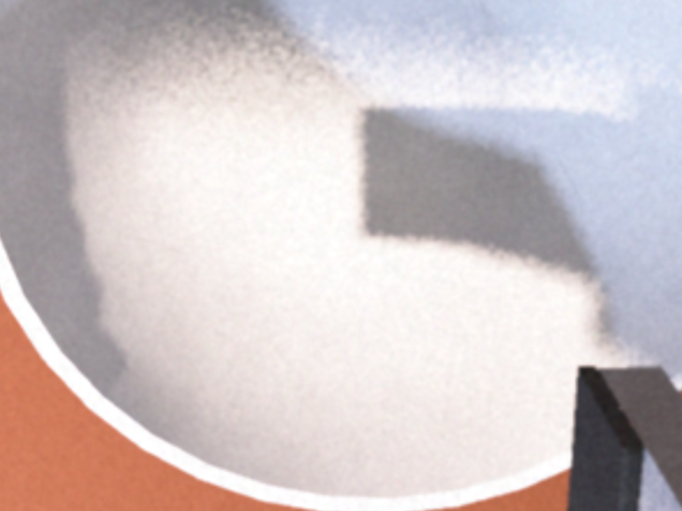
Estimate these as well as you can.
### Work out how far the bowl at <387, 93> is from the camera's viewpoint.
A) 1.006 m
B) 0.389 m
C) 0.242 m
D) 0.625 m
C) 0.242 m

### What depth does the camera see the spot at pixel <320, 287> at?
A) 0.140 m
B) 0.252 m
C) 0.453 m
B) 0.252 m

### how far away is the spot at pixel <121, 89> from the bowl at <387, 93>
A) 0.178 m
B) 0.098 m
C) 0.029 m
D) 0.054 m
D) 0.054 m

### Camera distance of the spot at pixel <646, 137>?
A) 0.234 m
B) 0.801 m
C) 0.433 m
A) 0.234 m

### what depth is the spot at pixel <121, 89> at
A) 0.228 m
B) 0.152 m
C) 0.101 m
A) 0.228 m

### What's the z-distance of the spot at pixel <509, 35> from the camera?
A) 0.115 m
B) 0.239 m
B) 0.239 m

